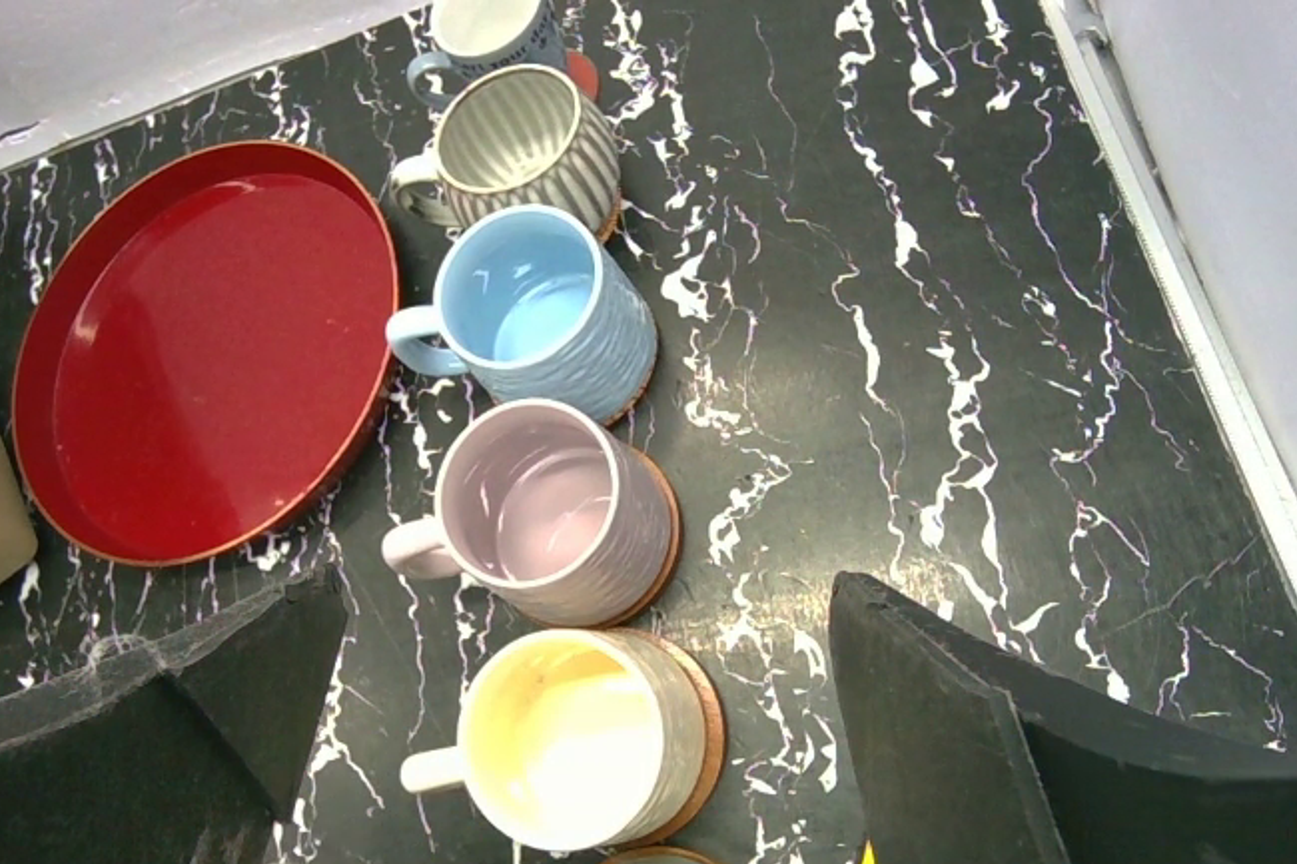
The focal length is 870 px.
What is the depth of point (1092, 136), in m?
0.47
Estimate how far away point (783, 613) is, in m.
0.45
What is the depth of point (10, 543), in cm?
56.5
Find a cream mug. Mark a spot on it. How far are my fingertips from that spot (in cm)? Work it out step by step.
Where the fingertips would meet: pixel (578, 590), depth ≈ 14.9 cm
Cream mug: pixel (577, 753), depth ≈ 39.5 cm
Forward = object depth − fingertip depth = 39.5 − 14.9 = 24.6 cm
Right of the fingertips ≈ -1.3 cm
Down from the fingertips ≈ 10.4 cm
Straight-line distance = √(forward² + right² + down²) = √(24.6² + (-1.3)² + 10.4²) = 26.7 cm
